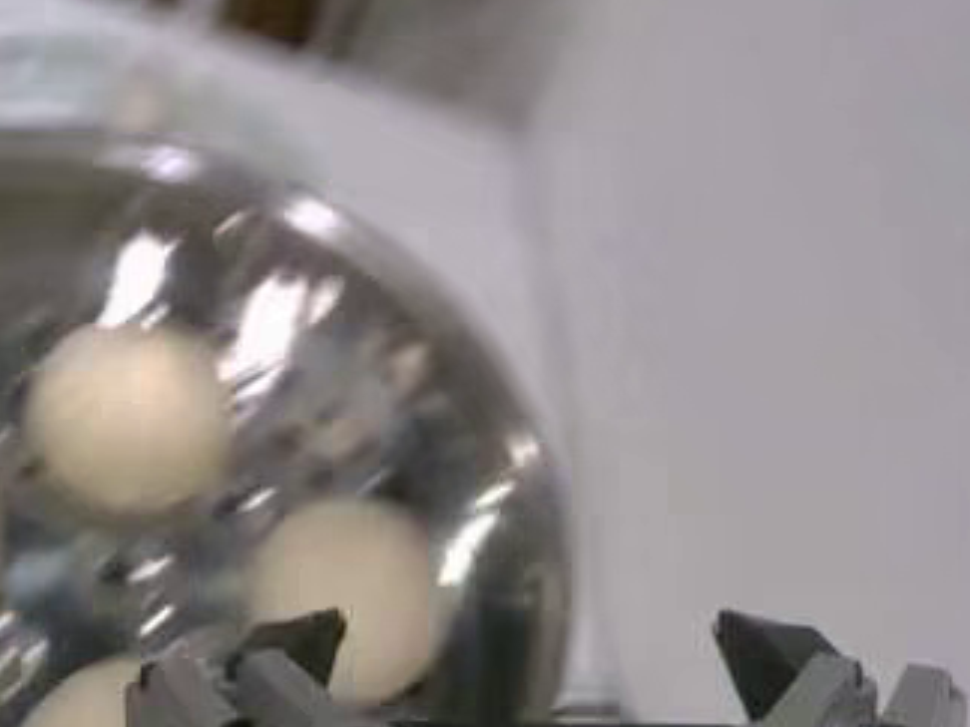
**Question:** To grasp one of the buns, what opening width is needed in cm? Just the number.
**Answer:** 7

